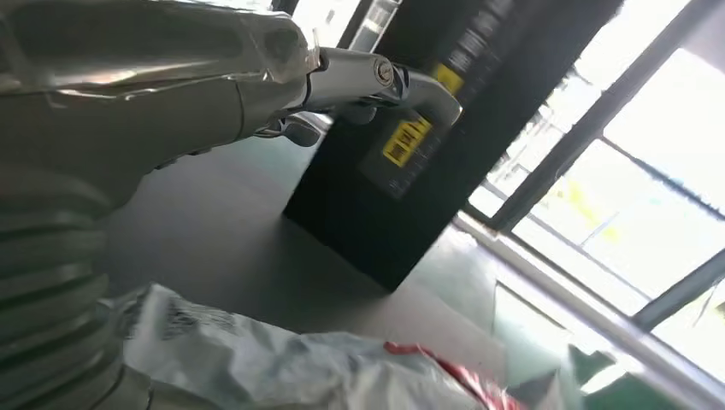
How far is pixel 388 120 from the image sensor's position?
0.279 meters

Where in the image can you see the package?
[283,363]
